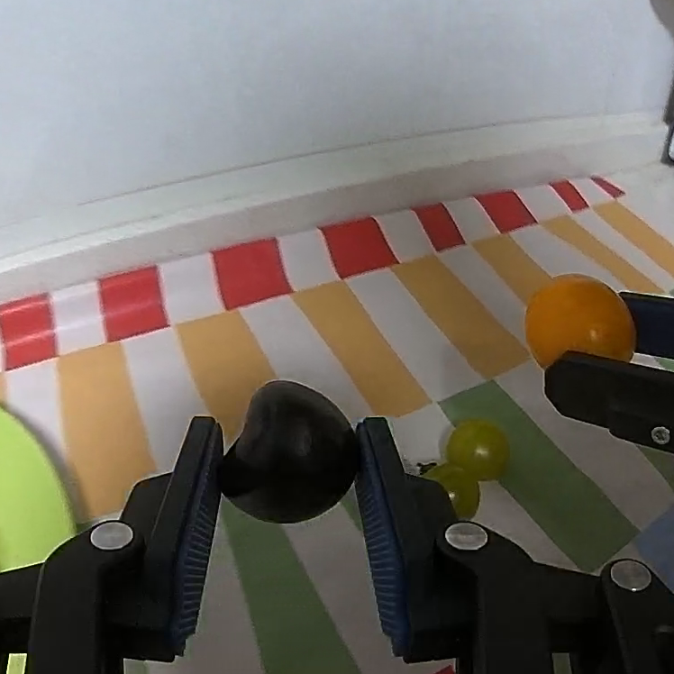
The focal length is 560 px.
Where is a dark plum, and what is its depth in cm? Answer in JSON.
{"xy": [288, 462], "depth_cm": 10.9}
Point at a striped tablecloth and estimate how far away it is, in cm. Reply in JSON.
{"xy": [313, 635], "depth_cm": 17.6}
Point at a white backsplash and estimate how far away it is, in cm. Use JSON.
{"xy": [203, 59], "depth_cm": 28.3}
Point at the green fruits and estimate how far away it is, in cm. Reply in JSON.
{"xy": [474, 450], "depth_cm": 22.0}
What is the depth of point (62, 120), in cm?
26.8
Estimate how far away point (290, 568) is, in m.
0.199
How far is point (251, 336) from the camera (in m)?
0.306
